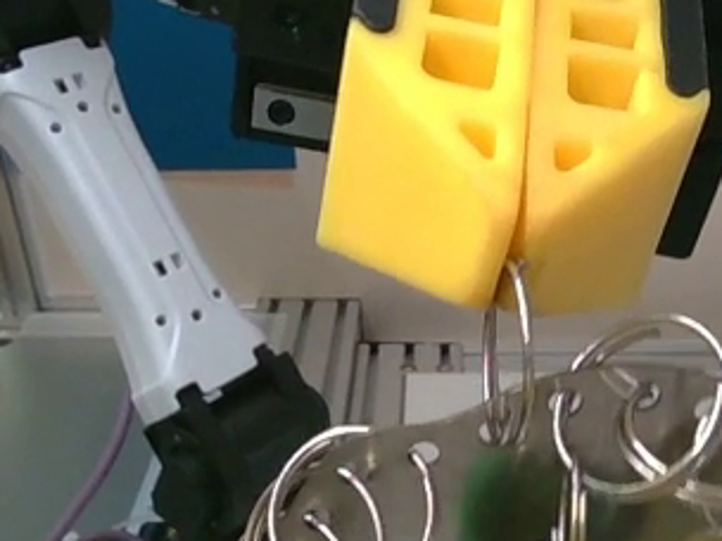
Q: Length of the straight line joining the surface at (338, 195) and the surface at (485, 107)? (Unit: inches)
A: Roughly 1.0 inches.
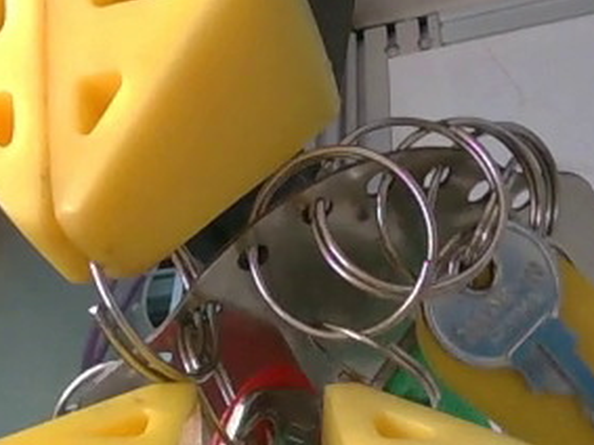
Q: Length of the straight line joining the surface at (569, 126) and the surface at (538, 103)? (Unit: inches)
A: Roughly 1.3 inches.
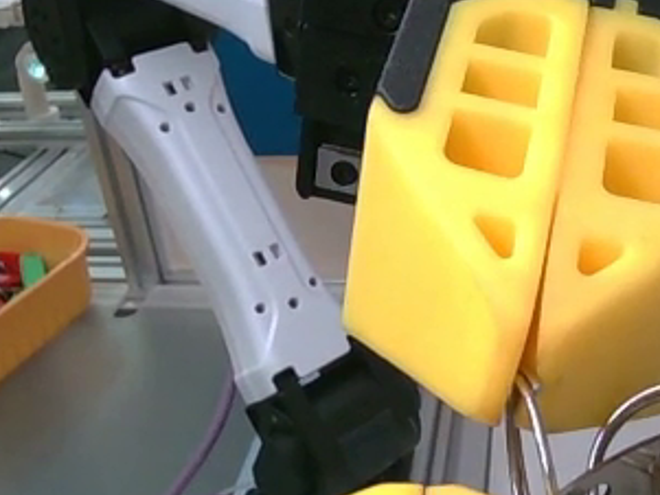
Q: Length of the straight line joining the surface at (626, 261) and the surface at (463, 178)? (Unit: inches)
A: Roughly 0.8 inches.
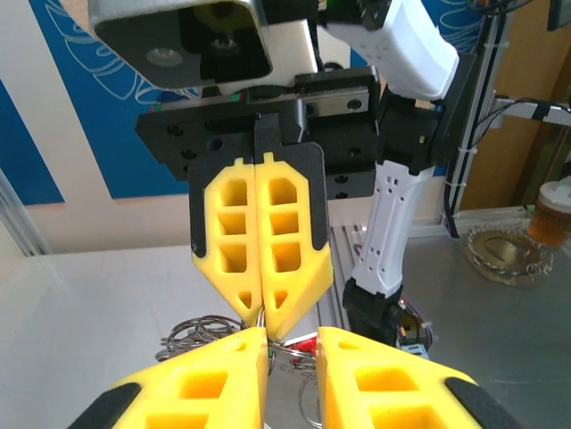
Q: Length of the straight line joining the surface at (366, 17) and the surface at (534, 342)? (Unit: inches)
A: Roughly 24.7 inches.
